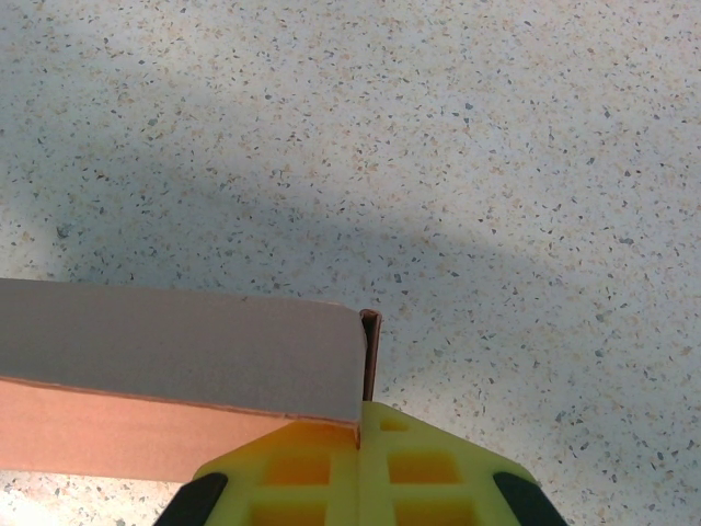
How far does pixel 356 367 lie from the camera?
8.7 cm

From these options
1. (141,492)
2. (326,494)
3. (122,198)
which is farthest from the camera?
(122,198)

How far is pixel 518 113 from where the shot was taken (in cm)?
23.6

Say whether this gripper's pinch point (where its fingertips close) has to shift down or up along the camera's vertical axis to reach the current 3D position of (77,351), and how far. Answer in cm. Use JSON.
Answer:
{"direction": "up", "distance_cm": 1.8}

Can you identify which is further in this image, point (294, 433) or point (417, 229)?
point (417, 229)

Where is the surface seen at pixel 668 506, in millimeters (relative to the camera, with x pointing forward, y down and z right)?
(189, 106, 141)

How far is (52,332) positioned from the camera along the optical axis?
0.091 metres

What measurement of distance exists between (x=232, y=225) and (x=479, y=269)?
0.125 meters

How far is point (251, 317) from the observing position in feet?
0.318

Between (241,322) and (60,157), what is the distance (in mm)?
192

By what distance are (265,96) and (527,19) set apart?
0.530 feet

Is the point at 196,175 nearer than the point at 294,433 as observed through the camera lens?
No

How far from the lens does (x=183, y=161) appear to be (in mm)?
223

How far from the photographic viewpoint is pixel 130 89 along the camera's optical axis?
23.2 centimetres

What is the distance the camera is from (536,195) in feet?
0.734

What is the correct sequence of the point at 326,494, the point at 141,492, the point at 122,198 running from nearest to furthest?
the point at 326,494, the point at 141,492, the point at 122,198

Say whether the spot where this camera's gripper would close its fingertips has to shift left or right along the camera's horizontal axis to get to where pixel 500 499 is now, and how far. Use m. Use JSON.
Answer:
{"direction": "right", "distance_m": 0.018}

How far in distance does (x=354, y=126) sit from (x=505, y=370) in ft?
0.480

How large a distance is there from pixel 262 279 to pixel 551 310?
142 millimetres

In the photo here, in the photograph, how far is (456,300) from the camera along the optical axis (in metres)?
0.209

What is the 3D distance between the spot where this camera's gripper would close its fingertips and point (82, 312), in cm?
6.7

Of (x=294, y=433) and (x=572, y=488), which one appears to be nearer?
(x=294, y=433)

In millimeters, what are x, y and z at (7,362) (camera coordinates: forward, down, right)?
(84, 19, -68)

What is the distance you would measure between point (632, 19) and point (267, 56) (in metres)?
0.218

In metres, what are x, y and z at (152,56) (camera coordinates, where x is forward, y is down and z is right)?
(0.238, -0.118, -0.112)

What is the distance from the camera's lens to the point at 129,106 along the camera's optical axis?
0.230 meters

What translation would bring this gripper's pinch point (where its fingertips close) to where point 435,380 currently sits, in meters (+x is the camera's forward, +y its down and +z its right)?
(0.106, 0.018, 0.037)
